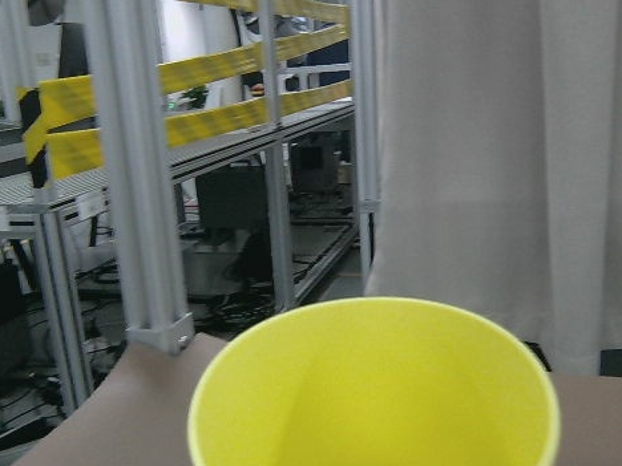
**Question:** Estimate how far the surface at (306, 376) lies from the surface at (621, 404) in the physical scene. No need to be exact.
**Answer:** about 26 centimetres

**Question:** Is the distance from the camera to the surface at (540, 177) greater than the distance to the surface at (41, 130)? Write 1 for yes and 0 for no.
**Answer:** 0

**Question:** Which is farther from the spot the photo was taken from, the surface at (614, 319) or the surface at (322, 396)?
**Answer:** the surface at (614, 319)

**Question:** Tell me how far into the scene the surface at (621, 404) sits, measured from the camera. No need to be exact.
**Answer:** about 34 centimetres

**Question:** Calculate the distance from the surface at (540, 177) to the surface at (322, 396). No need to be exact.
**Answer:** about 85 centimetres

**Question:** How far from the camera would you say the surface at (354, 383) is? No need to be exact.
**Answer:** about 16 centimetres

